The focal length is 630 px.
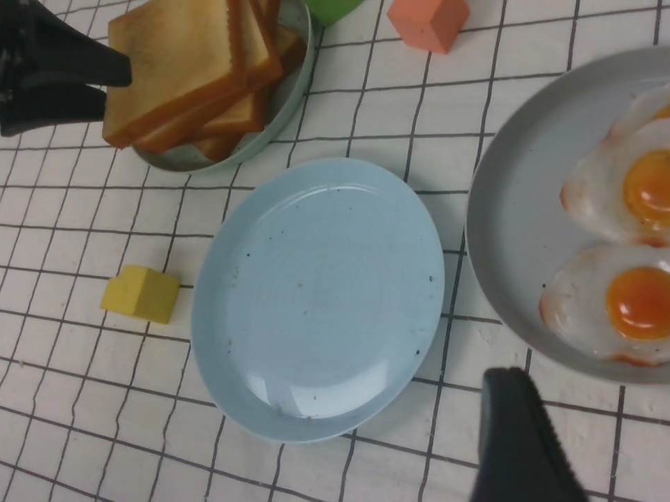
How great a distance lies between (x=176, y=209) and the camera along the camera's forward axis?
533 millimetres

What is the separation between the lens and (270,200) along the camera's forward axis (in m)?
0.46

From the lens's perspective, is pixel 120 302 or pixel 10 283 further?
pixel 10 283

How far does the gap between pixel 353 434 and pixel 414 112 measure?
22.0 cm

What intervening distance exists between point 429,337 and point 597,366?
0.10m

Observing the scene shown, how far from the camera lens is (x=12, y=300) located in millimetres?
613

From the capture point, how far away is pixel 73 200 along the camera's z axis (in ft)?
2.02

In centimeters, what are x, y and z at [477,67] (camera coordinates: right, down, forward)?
(9.6, -12.3, 42.5)

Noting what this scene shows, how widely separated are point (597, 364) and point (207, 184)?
33.5cm

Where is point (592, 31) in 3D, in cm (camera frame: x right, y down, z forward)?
(16.0, -13.6, 39.1)

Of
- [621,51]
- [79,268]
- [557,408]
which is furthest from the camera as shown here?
[79,268]

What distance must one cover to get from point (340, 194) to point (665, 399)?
0.24 meters

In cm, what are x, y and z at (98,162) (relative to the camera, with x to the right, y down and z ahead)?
(-22.4, -8.4, 61.6)

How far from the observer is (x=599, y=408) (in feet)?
1.04

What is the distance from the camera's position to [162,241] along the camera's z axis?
529mm

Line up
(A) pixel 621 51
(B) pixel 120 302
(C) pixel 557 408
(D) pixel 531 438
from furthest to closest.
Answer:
(B) pixel 120 302, (A) pixel 621 51, (C) pixel 557 408, (D) pixel 531 438

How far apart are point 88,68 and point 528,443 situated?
0.41 m

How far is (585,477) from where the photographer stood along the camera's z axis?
309mm

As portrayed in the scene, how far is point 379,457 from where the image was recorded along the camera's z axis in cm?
36.9

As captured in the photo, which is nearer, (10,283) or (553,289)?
(553,289)

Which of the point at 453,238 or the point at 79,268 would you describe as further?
the point at 79,268

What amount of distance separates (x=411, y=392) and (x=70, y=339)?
322mm

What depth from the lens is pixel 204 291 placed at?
0.46 metres
